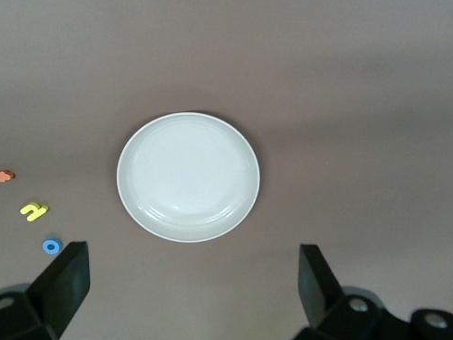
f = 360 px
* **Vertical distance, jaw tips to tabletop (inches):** 13.2
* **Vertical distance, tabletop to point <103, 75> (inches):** 0.0
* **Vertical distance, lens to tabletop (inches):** 18.7
